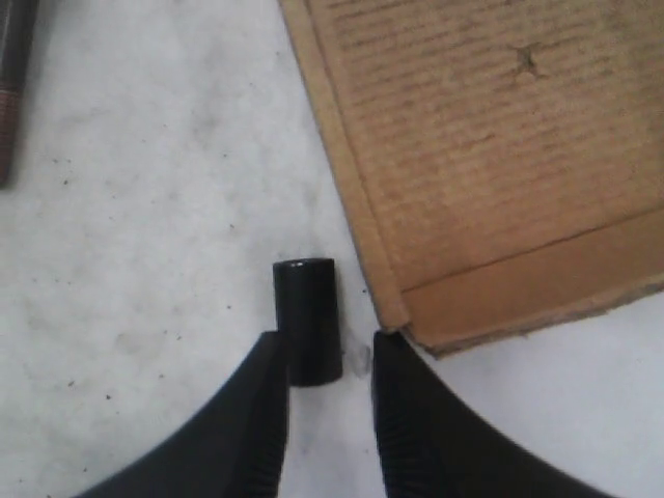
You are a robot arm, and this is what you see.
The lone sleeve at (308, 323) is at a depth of 0.135 meters.
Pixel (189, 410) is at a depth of 0.148 meters.
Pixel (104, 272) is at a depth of 0.146 meters.
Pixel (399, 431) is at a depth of 0.091 meters.
